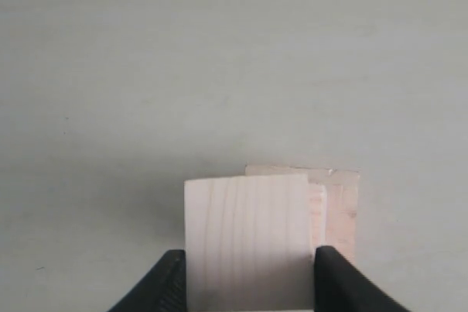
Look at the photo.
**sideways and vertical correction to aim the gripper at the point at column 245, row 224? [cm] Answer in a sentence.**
The horizontal and vertical correction to target the point at column 245, row 224 is 0.1 centimeters left and 1.8 centimeters up.

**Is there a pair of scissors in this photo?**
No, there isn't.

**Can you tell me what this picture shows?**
A dark two-fingered gripper is at a pale wooden block, with other light wooden pieces beneath or behind it, over a plain greyish surface.

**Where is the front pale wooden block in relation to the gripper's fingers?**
The pale block is between the two dark gripper fingers.

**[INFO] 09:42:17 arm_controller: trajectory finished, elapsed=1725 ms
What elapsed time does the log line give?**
1725 ms

